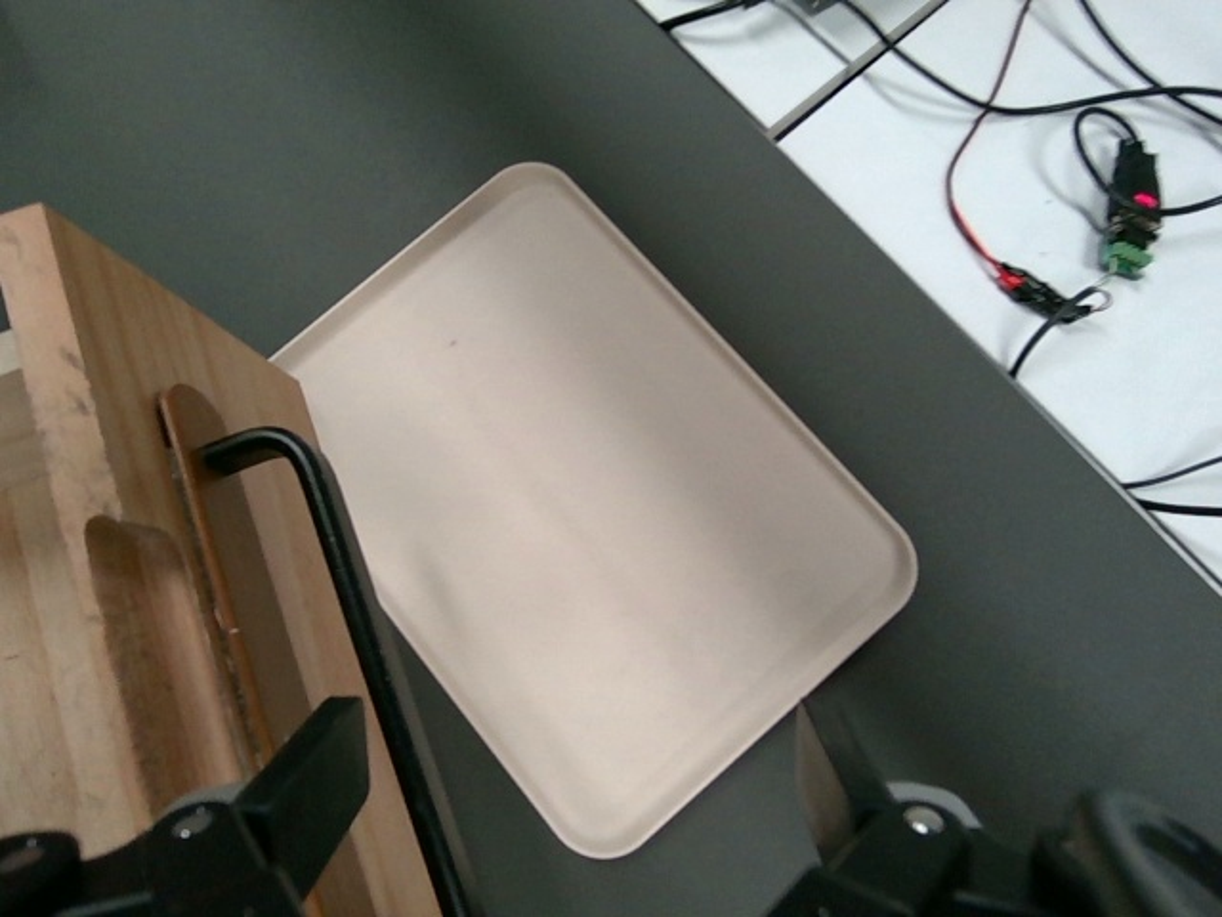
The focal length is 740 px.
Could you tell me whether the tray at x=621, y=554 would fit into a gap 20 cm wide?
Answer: No.
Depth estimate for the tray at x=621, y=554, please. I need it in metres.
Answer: 0.461 m.
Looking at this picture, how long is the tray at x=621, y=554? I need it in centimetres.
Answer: 38.8 cm.
